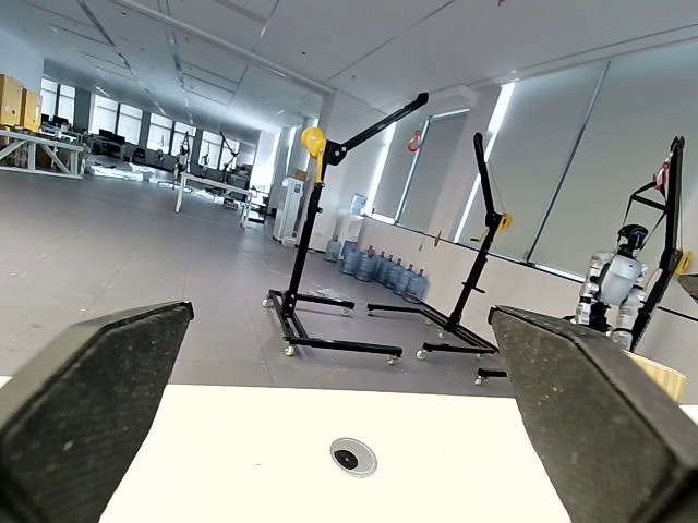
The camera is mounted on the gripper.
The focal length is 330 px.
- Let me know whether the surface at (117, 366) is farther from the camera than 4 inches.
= no
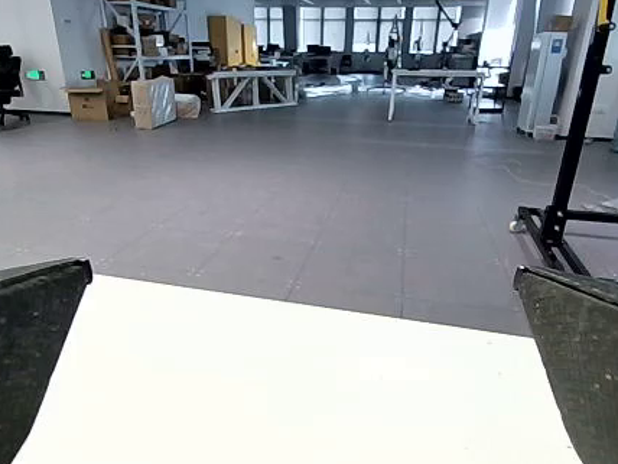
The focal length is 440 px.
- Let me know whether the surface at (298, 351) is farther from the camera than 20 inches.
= no
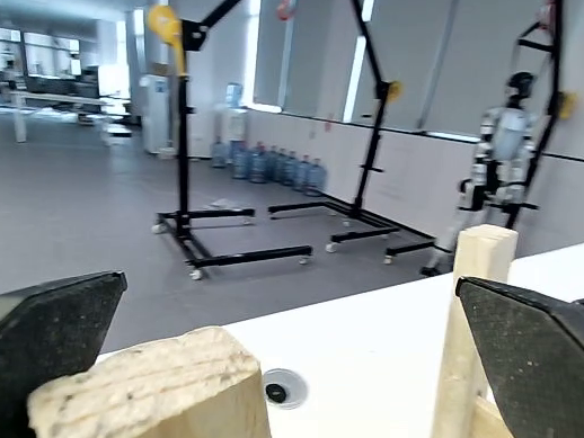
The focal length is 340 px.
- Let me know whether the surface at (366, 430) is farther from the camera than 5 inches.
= yes
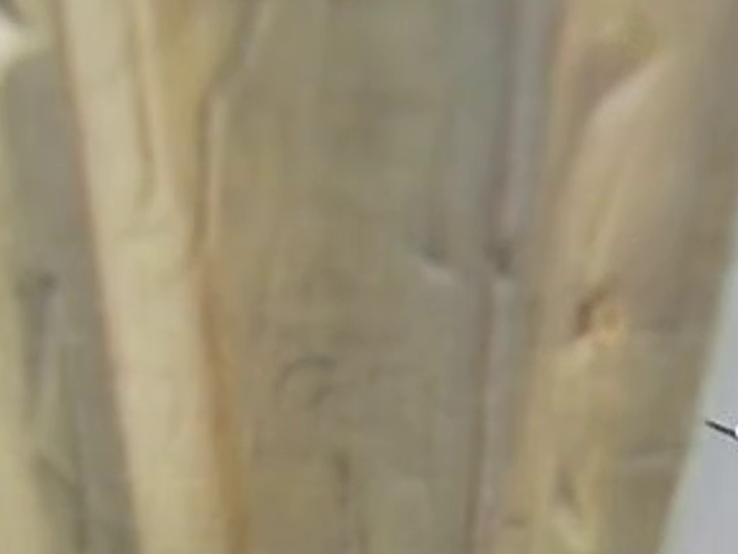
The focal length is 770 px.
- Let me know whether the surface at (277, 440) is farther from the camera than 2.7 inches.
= no
